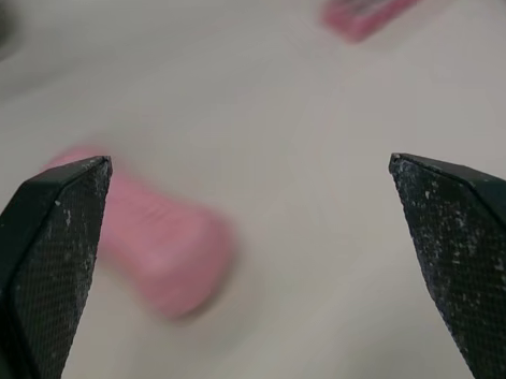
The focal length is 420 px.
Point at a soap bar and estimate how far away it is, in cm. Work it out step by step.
Location: (152, 238)
Opposite edges: (137, 289), (179, 201)
Apparent span = sqrt((179 - 137)^2 + (289 - 201)^2) = 98 px
Physical span ≈ 3.7 cm
Depth = focal length * physical span / apparent span = 420 * 3.7 / 98 = 15.9 cm
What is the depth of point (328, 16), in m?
0.296
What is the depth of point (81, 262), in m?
0.082
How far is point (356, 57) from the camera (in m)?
0.279
